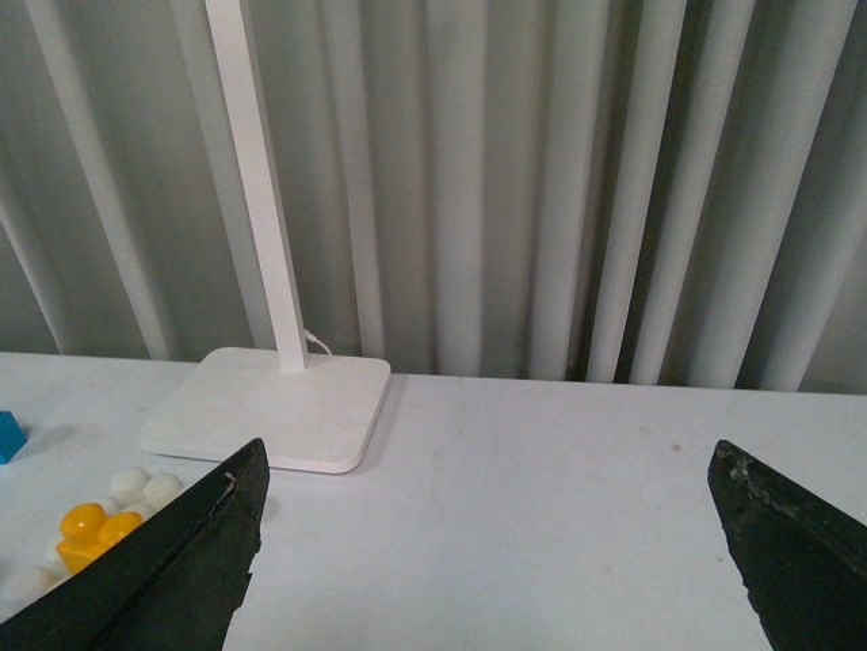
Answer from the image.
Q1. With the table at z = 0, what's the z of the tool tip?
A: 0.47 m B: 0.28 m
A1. B: 0.28 m

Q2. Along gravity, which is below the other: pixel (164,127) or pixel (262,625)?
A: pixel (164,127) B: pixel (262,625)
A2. B: pixel (262,625)

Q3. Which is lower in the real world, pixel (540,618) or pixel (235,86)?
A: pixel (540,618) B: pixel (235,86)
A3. A: pixel (540,618)

